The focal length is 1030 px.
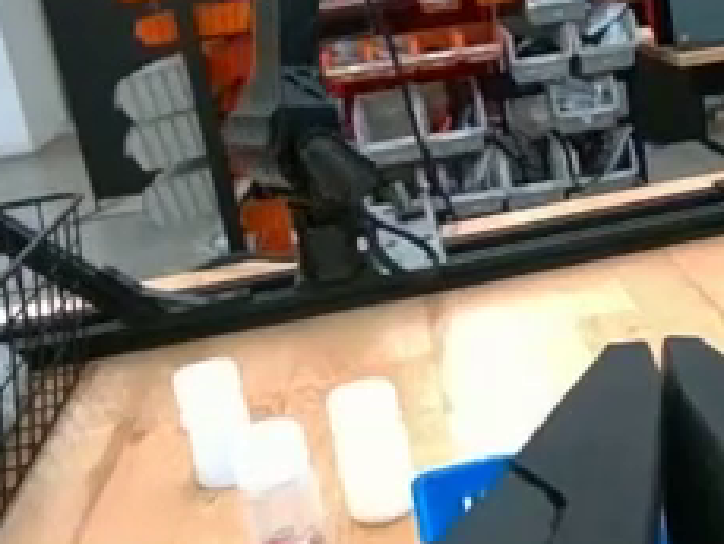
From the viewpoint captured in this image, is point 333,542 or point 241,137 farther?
point 241,137

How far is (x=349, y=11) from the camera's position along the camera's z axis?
7.675 feet

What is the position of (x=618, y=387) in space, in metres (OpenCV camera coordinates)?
(0.023, 0.010, 0.090)

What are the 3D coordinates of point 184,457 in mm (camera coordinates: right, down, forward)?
(-96, 103, 615)

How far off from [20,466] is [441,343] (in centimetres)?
25.8

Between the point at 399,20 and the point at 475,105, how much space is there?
0.262m

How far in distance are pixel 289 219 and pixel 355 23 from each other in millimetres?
1594

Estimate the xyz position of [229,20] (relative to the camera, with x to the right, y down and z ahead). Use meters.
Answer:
(-0.320, -0.627, 2.608)

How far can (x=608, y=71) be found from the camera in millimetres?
2272

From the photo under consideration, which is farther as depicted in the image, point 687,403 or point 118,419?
point 118,419

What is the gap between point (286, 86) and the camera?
75.3cm

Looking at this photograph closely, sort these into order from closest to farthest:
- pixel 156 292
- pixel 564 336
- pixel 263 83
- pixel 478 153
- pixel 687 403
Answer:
pixel 687 403 → pixel 564 336 → pixel 263 83 → pixel 156 292 → pixel 478 153

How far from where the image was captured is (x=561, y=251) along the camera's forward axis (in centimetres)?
78.0

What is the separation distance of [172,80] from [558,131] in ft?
3.445

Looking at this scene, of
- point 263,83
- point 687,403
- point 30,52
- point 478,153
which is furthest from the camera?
point 30,52

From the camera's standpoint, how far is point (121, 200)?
3.797 metres

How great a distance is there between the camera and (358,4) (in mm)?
2315

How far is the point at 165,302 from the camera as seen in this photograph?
80.6cm

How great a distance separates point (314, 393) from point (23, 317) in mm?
249

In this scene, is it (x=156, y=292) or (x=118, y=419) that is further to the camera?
(x=156, y=292)

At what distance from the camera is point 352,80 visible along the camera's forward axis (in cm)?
235.7

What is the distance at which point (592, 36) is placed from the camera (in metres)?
2.234

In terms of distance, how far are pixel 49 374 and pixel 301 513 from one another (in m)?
0.342
